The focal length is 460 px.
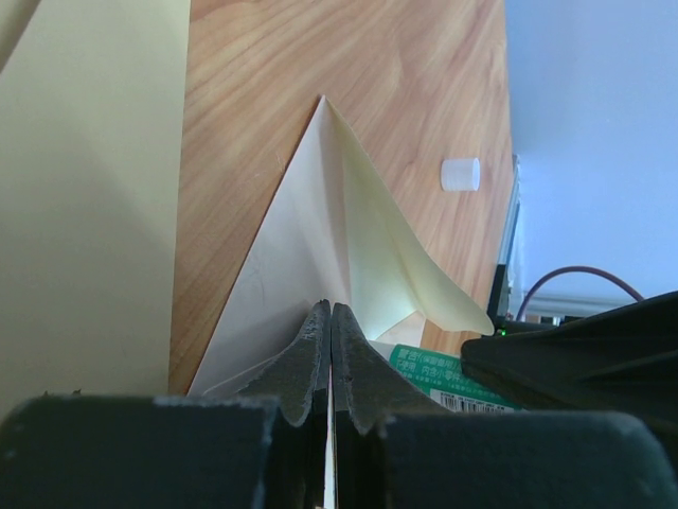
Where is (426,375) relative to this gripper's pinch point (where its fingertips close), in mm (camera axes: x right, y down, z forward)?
(33, 23, 10)

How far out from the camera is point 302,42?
5.43 inches

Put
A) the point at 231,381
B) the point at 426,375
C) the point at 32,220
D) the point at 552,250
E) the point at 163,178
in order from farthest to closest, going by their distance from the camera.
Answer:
1. the point at 552,250
2. the point at 426,375
3. the point at 231,381
4. the point at 163,178
5. the point at 32,220

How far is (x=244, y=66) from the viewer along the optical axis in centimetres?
11.5

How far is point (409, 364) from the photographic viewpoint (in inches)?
6.47

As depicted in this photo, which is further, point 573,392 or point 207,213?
point 573,392

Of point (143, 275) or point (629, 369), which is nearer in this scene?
point (143, 275)

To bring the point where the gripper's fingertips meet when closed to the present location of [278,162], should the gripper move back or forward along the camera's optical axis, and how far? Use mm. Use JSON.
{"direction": "back", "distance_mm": 19}

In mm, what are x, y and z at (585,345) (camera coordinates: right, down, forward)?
(79, 29, 146)

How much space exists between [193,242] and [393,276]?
0.108 metres

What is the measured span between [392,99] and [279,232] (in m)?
0.108

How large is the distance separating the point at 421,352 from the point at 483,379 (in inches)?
1.06

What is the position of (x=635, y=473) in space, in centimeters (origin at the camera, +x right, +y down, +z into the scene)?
(2.0, 1.5, 3.1)

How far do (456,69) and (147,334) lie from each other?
0.945ft

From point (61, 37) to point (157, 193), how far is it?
0.030 meters

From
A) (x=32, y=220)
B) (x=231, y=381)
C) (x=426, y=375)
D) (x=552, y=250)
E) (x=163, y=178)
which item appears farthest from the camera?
(x=552, y=250)

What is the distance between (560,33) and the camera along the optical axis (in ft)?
1.793

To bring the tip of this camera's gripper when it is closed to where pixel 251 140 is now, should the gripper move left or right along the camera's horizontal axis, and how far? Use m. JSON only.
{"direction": "left", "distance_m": 0.020}

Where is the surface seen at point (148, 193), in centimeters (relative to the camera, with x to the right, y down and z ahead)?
(-3.7, -1.2, 8.8)

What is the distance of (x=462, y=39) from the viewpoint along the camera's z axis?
324mm

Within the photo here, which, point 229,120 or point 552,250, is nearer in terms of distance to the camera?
point 229,120

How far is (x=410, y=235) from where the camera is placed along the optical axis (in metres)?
0.178

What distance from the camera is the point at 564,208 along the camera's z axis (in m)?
0.704

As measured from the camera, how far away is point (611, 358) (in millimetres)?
138

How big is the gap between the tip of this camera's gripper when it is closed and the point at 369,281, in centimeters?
3.9

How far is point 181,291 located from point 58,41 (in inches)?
2.00

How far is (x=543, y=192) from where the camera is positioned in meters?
0.698
